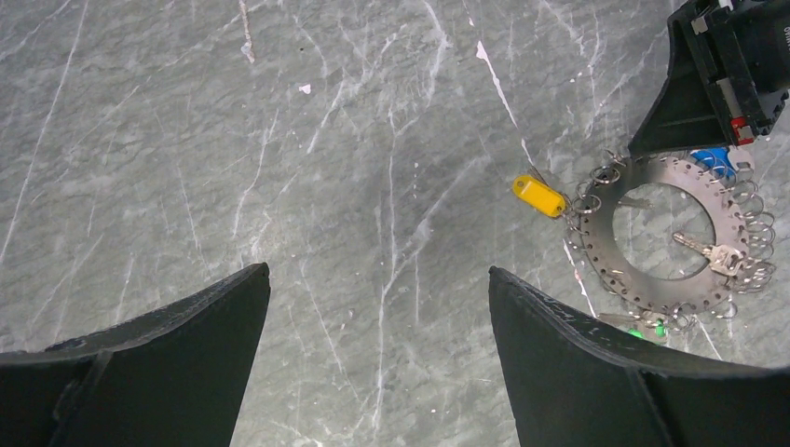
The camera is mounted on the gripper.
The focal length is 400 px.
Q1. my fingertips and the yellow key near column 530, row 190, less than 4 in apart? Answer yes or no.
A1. no

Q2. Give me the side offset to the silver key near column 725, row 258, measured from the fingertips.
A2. right by 28.5 cm

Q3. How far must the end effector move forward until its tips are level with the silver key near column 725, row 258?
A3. 11.3 cm

